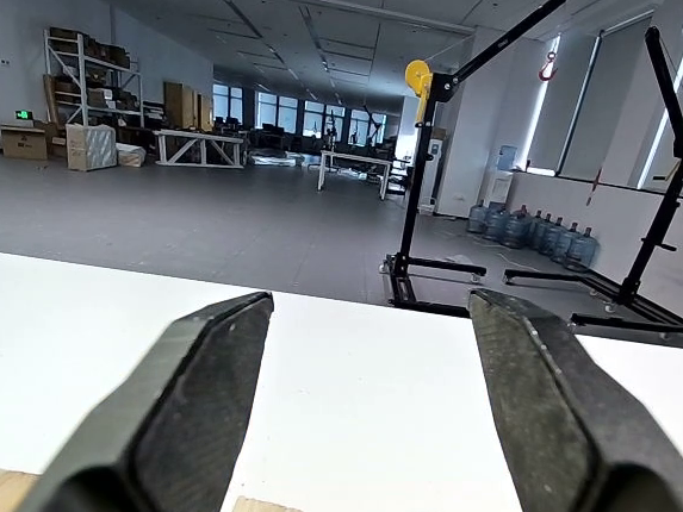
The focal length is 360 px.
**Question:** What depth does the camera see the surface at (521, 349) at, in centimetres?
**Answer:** Along the camera's viewing axis, the surface at (521, 349) is 6.8 cm out.

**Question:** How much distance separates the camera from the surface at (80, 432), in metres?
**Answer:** The surface at (80, 432) appears at a camera distance of 0.052 m.

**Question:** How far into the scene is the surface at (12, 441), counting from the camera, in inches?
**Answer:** Seen from the camera, the surface at (12, 441) lies at a depth of 8.7 in.

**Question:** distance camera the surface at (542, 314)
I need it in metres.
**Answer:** The surface at (542, 314) lies at roughly 0.070 m from the camera.

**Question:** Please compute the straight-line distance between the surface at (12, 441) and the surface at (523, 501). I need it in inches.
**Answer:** The surface at (12, 441) and the surface at (523, 501) are 11.5 in apart.

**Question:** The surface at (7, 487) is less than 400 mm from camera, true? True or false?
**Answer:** true

